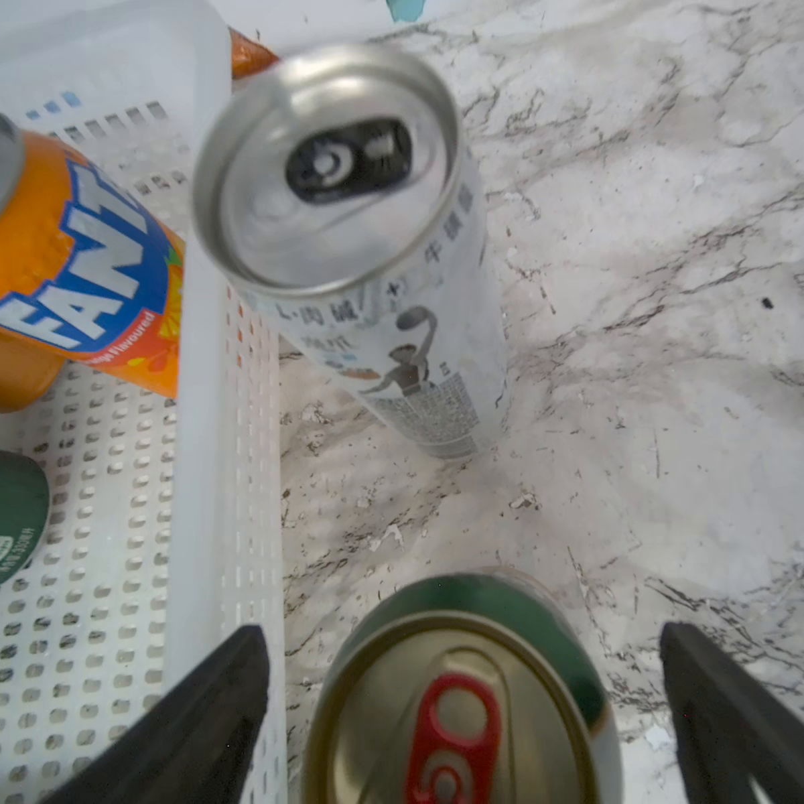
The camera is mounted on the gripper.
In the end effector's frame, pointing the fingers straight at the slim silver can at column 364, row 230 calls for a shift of 1.7 centimetres to the left and 7.7 centimetres up.
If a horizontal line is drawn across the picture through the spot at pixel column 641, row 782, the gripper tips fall above it.
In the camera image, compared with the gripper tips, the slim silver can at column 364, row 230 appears higher.
